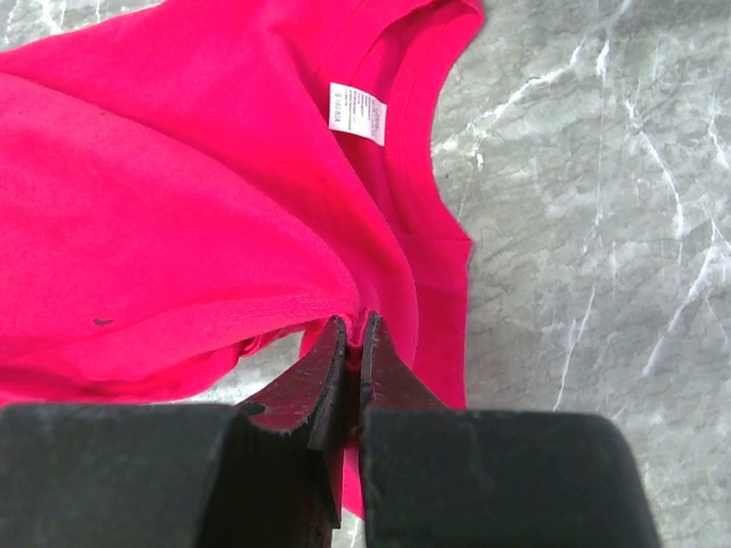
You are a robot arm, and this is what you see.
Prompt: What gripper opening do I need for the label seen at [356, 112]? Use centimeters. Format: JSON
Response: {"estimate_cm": 3.4}

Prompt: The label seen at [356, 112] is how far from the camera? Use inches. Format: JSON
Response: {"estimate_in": 10.0}

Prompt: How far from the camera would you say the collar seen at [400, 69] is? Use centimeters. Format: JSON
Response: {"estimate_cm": 26.4}

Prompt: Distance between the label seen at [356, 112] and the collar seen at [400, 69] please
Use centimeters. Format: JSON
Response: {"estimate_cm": 4.0}

